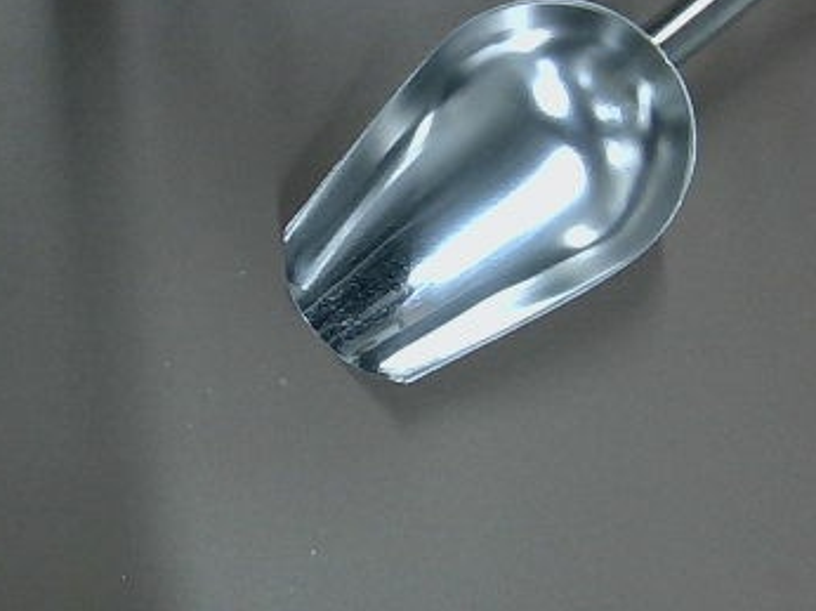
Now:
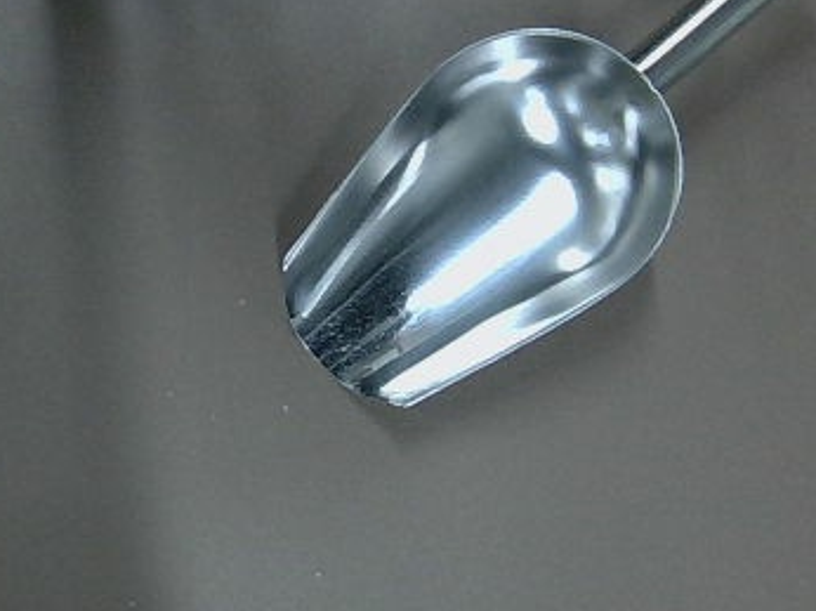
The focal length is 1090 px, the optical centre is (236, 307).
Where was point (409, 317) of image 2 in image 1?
[411, 292]
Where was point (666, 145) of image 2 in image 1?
[680, 121]
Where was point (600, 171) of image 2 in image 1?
[611, 146]
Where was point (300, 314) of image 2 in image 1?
[300, 287]
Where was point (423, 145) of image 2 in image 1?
[430, 116]
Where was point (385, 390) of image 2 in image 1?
[385, 366]
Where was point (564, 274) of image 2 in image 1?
[571, 252]
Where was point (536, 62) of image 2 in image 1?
[549, 32]
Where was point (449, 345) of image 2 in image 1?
[451, 321]
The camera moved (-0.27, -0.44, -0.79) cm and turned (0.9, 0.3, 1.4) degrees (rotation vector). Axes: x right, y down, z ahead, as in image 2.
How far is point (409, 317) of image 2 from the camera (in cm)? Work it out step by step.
Same point in image 1: (411, 292)
Lens distortion: small
With the camera's turn undone = (411, 292) rotated by (-0.9, -0.3, -1.4) degrees = (405, 305)
Disparity in y = 305 − 317 = -12 px
Pixels from centre = 305 − 307 = -2 px
Depth = (focal length × move down − pixels from centre × move ahead) / disparity = (1090 × (-0.44) − (-2) × (-0.79)) / (-12) = (-479.6 − 1.58) / (-12) = -481.18 / (-12) = 40.1 cm
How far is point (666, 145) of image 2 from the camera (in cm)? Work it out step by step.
Same point in image 1: (680, 121)
Lens distortion: small
With the camera's turn undone = (680, 121) rotated by (-0.9, -0.3, -1.4) degrees = (668, 128)
Disparity in y = 128 − 145 = -17 px
Pixels from centre = 128 − 307 = -179 px
Depth = (focal length × move down − pixels from centre × move ahead) / disparity = (1090 × (-0.44) − (-179) × (-0.79)) / (-17) = (-479.6 − 141.41) / (-17) = -621.01 / (-17) = 36.5 cm
